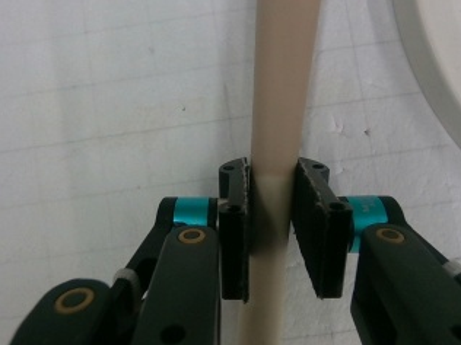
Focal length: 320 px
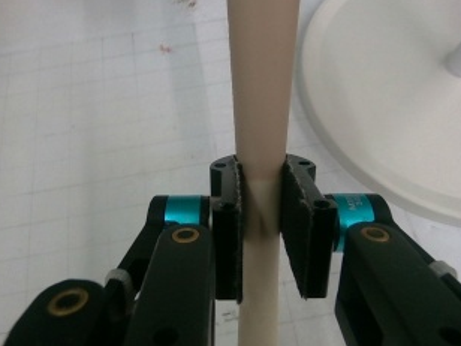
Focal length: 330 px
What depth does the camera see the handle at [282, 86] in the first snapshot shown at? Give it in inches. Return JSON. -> {"value_in": 3.2}
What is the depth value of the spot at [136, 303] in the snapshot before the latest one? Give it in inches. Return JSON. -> {"value_in": 2.4}
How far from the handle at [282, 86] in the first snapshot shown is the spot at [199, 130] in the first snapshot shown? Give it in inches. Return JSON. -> {"value_in": 1.5}
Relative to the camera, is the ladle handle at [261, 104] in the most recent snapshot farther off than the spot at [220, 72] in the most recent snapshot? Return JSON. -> {"value": false}
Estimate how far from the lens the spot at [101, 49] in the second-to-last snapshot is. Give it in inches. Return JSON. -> {"value_in": 4.5}
